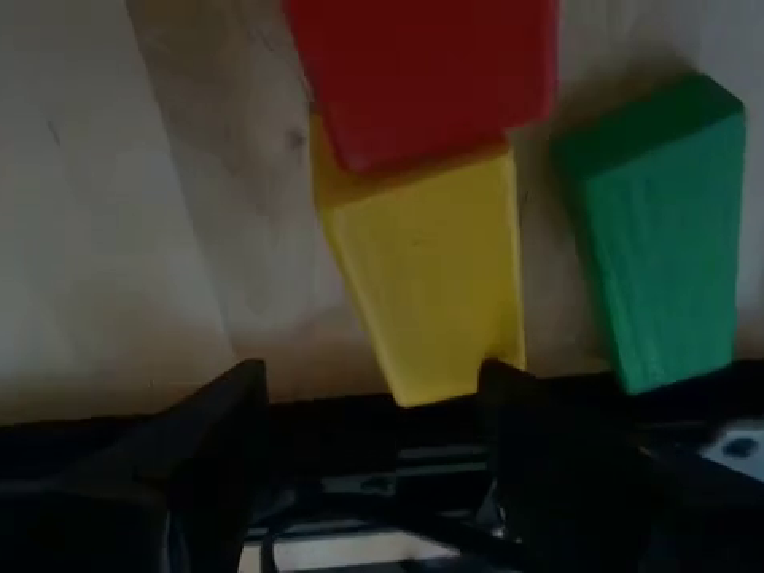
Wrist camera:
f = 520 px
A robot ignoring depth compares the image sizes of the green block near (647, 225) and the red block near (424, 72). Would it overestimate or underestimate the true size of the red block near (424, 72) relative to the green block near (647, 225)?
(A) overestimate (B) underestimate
A
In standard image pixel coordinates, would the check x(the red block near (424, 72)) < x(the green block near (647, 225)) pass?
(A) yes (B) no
A
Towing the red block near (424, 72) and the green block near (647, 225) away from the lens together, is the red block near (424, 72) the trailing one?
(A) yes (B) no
A
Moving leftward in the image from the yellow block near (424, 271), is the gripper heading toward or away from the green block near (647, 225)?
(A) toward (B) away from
B
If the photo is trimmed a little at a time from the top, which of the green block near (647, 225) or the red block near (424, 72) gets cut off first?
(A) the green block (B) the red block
B
